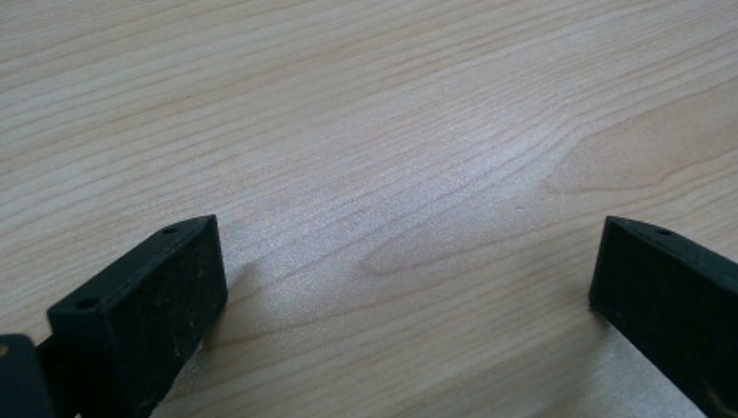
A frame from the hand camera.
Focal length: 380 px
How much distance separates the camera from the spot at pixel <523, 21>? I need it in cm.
roughly 14.3 centimeters
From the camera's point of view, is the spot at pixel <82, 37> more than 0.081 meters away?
yes
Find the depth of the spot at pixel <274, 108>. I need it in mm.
roughly 125 millimeters
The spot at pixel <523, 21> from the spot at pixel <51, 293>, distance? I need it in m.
roughly 0.177 meters
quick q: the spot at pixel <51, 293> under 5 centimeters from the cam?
no
